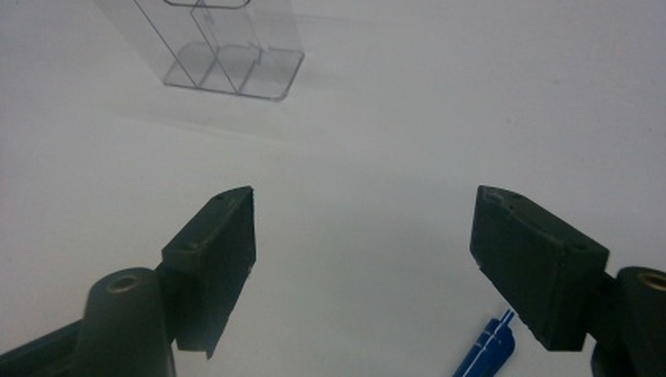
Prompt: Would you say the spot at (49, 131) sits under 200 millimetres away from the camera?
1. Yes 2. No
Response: 2. No

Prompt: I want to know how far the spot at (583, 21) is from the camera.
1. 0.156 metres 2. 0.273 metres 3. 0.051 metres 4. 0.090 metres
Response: 2. 0.273 metres

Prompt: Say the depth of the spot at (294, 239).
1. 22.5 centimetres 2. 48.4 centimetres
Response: 1. 22.5 centimetres

